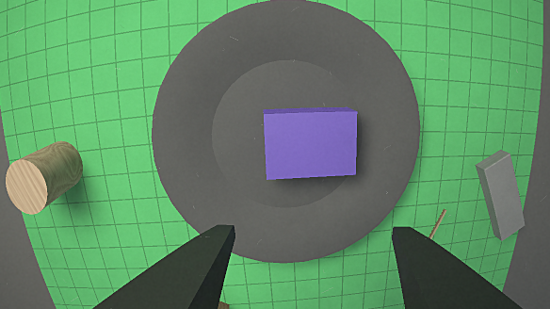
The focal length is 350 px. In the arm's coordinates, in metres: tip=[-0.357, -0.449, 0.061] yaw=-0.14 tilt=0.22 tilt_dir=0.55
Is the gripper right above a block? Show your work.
Block: at (310, 142)
Spot straight below the gripper: (287, 152)
Offset right in the picture ≈ 0.017 m
Offset up in the picture ≈ 0.006 m
Picture right, in the arm's axes = (cos(yaw), sin(yaw)) = (cos(-0.14), sin(-0.14)) = (0.990, -0.140)
Picture up, in the arm's axes = (-sin(yaw), cos(yaw)) = (0.140, 0.990)
Move = offset right × picture right + offset up × picture up = 0.017 × (0.990, -0.140) + 0.006 × (0.140, 0.990) = (0.018, 0.004) m
Target = tip + move = (-0.357, -0.449) + (0.018, 0.004) = (-0.339, -0.445) m
Distance to move = √(0.018² + 0.004²) = 0.018 m
Lined up (within 0.02 m)? 0.018 < 0.02, so yes
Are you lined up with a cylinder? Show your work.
Cylinder: at (43, 176)
Spot straight below the gripper: (287, 152)
Offset right in the picture ≈ -0.188 m
Offset up in the picture ≈ 0.001 m
Picture right, in the arm's axes = (cos(yaw), sin(yaw)) = (cos(-0.14), sin(-0.14)) = (0.990, -0.140)
Picture up, in the arm's axes = (-sin(yaw), cos(yaw)) = (0.140, 0.990)
Move = offset right × picture right + offset up × picture up = -0.188 × (0.990, -0.140) + 0.001 × (0.140, 0.990) = (-0.186, 0.027) m
Target = tip + move = (-0.357, -0.449) + (-0.186, 0.027) = (-0.543, -0.422) m
Distance to move = √((-0.186)² + 0.027²) = 0.188 m
Lined up (within 0.02 m)? 0.188 ≥ 0.02, so no
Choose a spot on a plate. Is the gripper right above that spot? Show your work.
Plate: at (280, 75)
Spot straight below the gripper: (287, 152)
Offset right in the picture ≈ -0.003 m
Offset up in the picture ≈ 0.056 m
Picture right, in the arm's axes = (cos(yaw), sin(yaw)) = (cos(-0.14), sin(-0.14)) = (0.990, -0.140)
Picture up, in the arm's axes = (-sin(yaw), cos(yaw)) = (0.140, 0.990)
Move = offset right × picture right + offset up × picture up = -0.003 × (0.990, -0.140) + 0.056 × (0.140, 0.990) = (0.005, 0.056) m
Target = tip + move = (-0.357, -0.449) + (0.005, 0.056) = (-0.352, -0.393) m
Distance to move = √(0.005² + 0.056²) = 0.056 m
Lined up (within 0.02 m)? 0.056 ≥ 0.02, so no
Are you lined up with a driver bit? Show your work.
Driver bit: at (437, 223)
Spot straight below the gripper: (287, 152)
Offset right in the picture ≈ 0.152 m
Offset up in the picture ≈ -0.086 m
Picture right, in the arm's axes = (cos(yaw), sin(yaw)) = (cos(-0.14), sin(-0.14)) = (0.990, -0.140)
Picture up, in the arm's axes = (-sin(yaw), cos(yaw)) = (0.140, 0.990)
Move = offset right × picture right + offset up × picture up = 0.152 × (0.990, -0.140) + (-0.086) × (0.140, 0.990) = (0.138, -0.106) m
Target = tip + move = (-0.357, -0.449) + (0.138, -0.106) = (-0.219, -0.555) m
Distance to move = √(0.138² + (-0.106)²) = 0.174 m
Lined up (within 0.02 m)? 0.174 ≥ 0.02, so no
